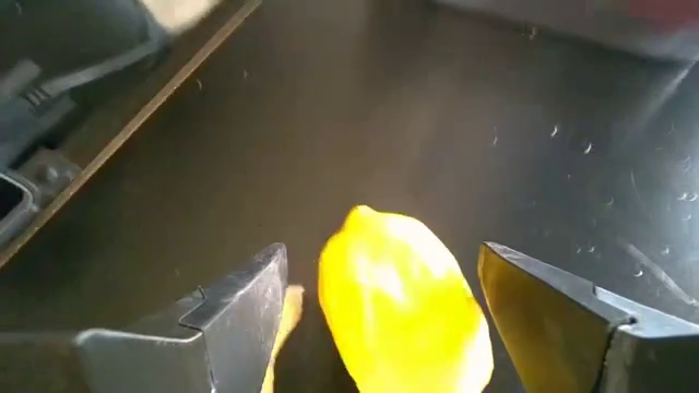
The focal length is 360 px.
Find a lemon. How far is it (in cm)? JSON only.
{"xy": [404, 300], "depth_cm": 9.8}
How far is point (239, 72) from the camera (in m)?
0.195
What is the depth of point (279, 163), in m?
0.169
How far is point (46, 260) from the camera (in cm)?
14.8
